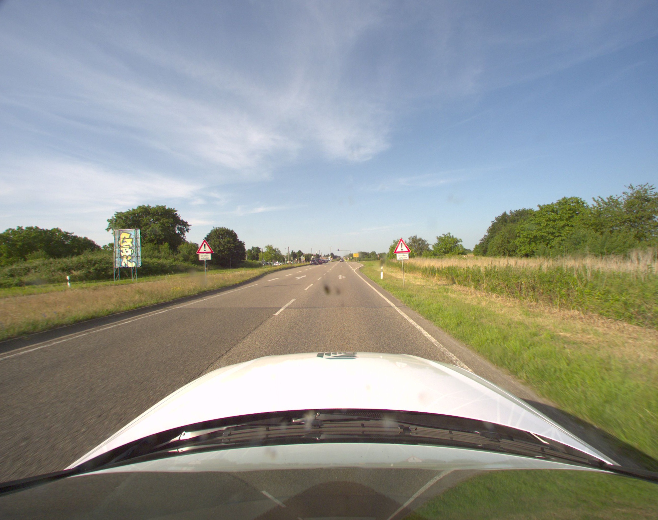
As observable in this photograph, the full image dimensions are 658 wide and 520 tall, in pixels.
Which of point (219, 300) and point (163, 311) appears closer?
point (163, 311)

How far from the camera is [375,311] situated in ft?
22.9

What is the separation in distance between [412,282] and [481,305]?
7.10m

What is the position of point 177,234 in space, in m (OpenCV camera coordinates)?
(-40.83, -6.09, 64.33)

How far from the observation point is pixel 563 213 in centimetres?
4188

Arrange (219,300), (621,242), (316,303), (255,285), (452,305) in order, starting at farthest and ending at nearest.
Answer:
(621,242) → (255,285) → (219,300) → (316,303) → (452,305)

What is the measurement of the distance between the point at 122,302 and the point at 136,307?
0.40 m

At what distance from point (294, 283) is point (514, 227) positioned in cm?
6109

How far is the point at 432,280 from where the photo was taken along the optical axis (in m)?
15.5

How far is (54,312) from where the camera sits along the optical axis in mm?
5791

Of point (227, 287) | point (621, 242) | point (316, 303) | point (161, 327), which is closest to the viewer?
point (161, 327)

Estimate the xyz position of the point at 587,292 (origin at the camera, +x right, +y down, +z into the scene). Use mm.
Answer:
(7385, 964, 7176)

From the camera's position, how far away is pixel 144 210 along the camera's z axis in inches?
2264

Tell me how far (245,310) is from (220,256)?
2216 inches

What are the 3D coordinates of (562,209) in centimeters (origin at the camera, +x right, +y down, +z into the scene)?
(4138, -867, 4450)

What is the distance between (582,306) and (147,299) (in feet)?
43.9

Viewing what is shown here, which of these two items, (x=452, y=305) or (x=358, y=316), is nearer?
(x=358, y=316)

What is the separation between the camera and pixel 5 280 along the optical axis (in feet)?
78.1

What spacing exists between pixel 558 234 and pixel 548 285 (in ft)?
151

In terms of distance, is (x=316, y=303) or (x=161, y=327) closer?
(x=161, y=327)

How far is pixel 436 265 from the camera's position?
1873 cm

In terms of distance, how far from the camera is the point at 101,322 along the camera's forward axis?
19.9 feet

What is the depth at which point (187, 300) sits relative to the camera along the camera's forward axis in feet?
31.0
